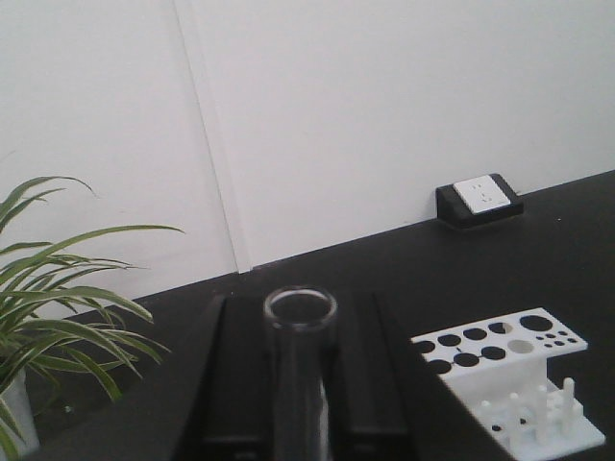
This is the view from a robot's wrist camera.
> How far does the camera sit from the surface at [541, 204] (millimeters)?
1010 mm
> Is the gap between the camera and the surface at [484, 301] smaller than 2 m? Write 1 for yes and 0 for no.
1
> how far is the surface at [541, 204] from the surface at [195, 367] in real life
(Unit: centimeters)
106.8 cm
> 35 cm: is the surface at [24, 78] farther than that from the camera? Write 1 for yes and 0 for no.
1
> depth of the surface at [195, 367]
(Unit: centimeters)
8.4 cm
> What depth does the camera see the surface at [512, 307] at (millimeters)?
685 mm
